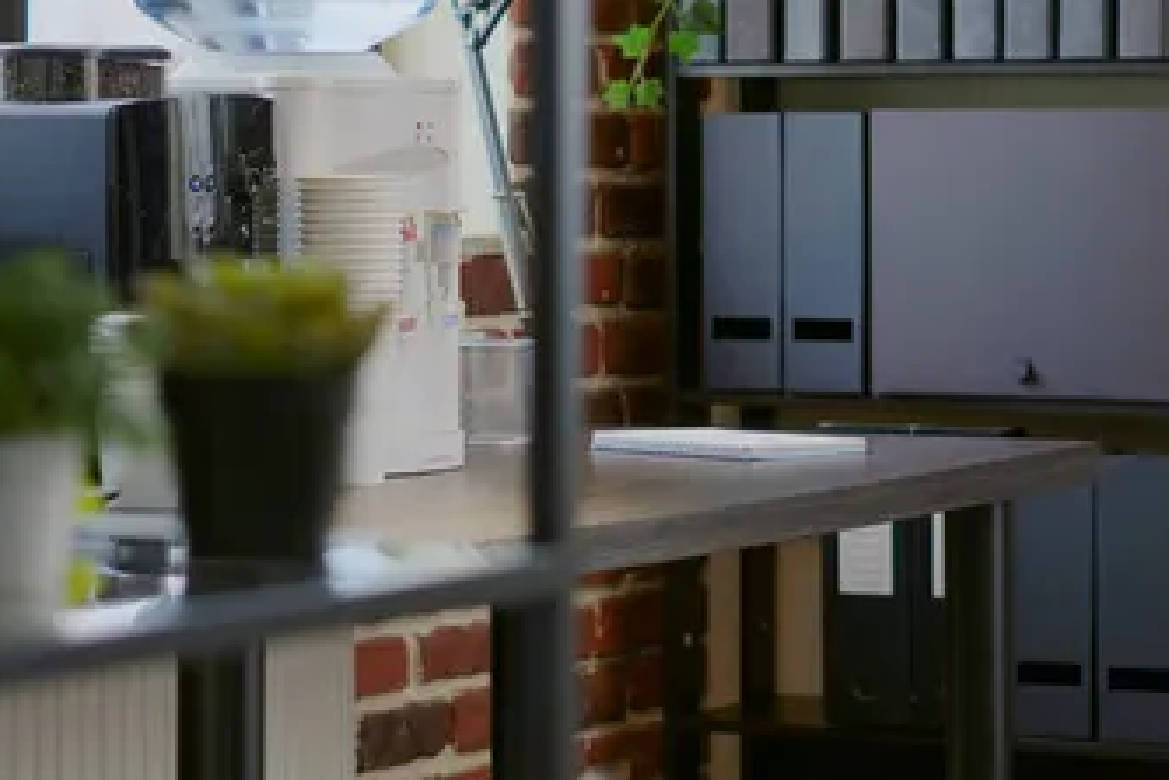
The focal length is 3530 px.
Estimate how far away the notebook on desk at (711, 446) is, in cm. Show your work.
Opposite edges: (592, 435), (864, 453)
Real span: about 24.7 cm
Span in pixels = sqrt((864 - 592)^2 + (453 - 435)^2) = 273 px
Depth = focal length * real span / span in pixels = 3530 * 24.7 / 273 = 319.4 cm
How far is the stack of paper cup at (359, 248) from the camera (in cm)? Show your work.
Opposite edges: (362, 175), (362, 307)
Real span: about 10.8 cm
Span in pixels = 307 - 175 = 132 px
Depth = focal length * real span / span in pixels = 3530 * 10.8 / 132 = 288.8 cm
